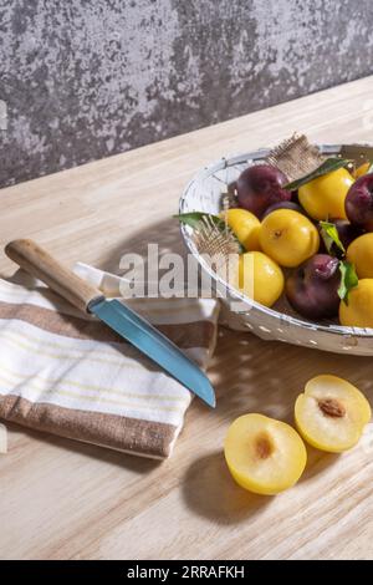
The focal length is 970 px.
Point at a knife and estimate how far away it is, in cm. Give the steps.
Position in the image: (112, 316)
Edge pixels: (13, 242), (214, 393)
Apparent size = sqrt((214 - 13)^2 + (393 - 242)^2) = 251 px
Actual size ≈ 17.3 cm
Depth = focal length * actual size / apparent size = 970 * 17.3 / 251 = 66.9 cm
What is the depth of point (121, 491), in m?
0.590
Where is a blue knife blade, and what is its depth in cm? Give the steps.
Position in the image: (154, 346)
Edge pixels: (98, 300), (215, 402)
Apparent size = sqrt((215 - 98)^2 + (402 - 300)^2) = 155 px
Actual size ≈ 10.4 cm
Depth = focal length * actual size / apparent size = 970 * 10.4 / 155 = 65.1 cm
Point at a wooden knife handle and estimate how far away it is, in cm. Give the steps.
Position in the image: (52, 273)
Edge pixels: (9, 243), (92, 301)
Apparent size = sqrt((92 - 9)^2 + (301 - 243)^2) = 101 px
Actual size ≈ 7.3 cm
Depth = focal length * actual size / apparent size = 970 * 7.3 / 101 = 70.1 cm
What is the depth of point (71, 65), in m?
0.872
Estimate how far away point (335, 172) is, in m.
0.715
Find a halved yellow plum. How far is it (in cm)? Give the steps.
Position in the image: (264, 453)
Edge pixels: (229, 427), (297, 479)
Apparent size = sqrt((297 - 229)^2 + (479 - 427)^2) = 86 px
Actual size ≈ 5.1 cm
Depth = focal length * actual size / apparent size = 970 * 5.1 / 86 = 57.5 cm
